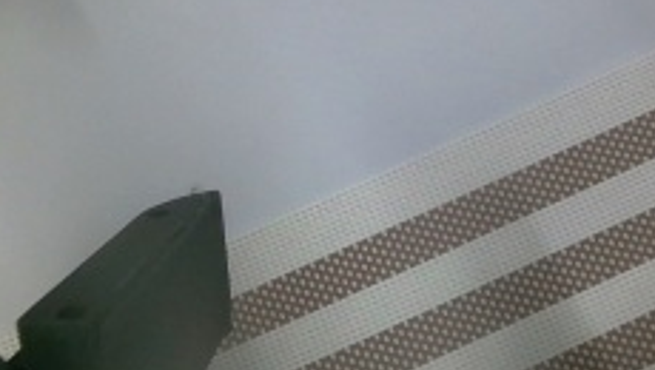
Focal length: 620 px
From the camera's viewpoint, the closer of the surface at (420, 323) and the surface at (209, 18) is the surface at (420, 323).
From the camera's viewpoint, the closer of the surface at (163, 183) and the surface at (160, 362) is the surface at (160, 362).
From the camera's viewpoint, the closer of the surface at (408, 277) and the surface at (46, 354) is the surface at (46, 354).
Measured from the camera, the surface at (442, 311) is 6.0 in away.
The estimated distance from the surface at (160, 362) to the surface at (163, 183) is 3.8 in.
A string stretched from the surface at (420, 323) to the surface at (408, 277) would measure 0.5 in.
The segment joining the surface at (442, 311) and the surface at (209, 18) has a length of 4.0 in.
